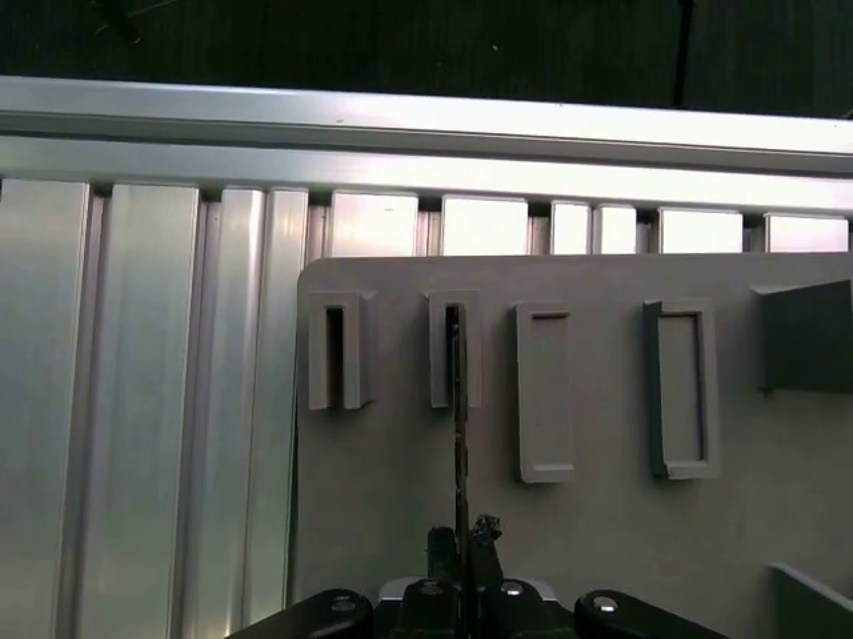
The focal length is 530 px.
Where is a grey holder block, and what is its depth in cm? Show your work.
Location: (683, 398)
Endpoints: (678, 300), (685, 478)
Apparent size = sqrt((685 - 678)^2 + (478 - 300)^2) = 178 px
Actual size: about 5.8 cm
Distance from the camera = focal length * actual size / apparent size = 530 * 5.8 / 178 = 17.3 cm
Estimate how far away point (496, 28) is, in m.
1.022
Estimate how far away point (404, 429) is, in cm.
17.9
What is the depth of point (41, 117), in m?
0.188
